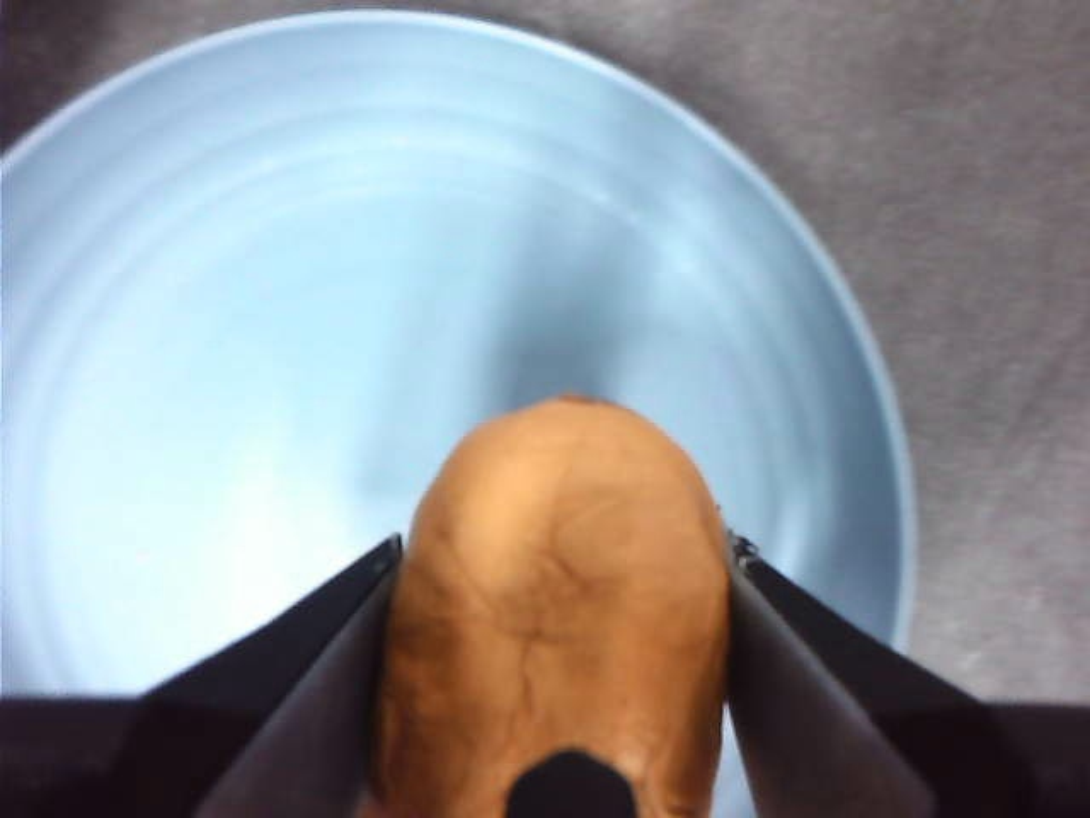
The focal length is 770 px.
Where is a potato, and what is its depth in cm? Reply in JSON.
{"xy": [557, 609], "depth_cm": 9.1}
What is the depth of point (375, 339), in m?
0.16
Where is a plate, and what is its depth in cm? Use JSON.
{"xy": [315, 242], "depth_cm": 15.6}
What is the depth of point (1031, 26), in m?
0.16
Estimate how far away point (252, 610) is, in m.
0.16
